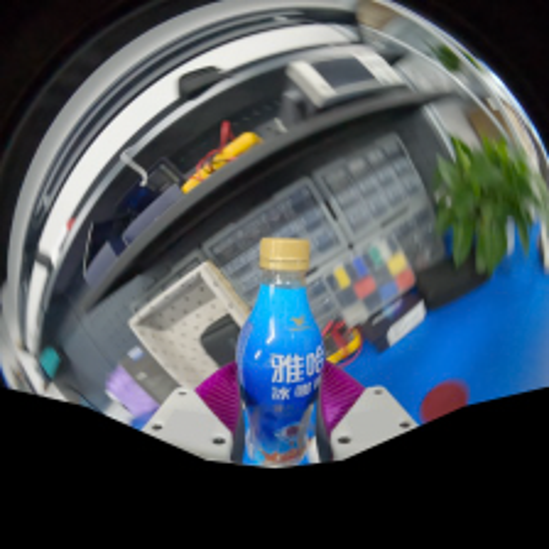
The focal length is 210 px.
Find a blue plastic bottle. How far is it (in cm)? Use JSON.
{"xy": [280, 349], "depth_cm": 9.6}
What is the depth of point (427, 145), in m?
0.519
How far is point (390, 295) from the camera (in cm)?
43.6
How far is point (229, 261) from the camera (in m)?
0.467
